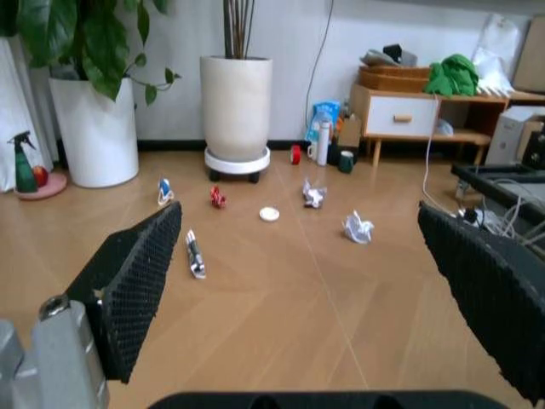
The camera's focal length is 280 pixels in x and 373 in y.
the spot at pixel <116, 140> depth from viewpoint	141.9 cm
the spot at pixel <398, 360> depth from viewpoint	74.9 cm
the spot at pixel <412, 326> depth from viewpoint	84.6 cm
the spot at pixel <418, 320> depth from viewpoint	86.4 cm
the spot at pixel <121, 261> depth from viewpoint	8.1 cm
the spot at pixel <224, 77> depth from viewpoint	136.1 cm
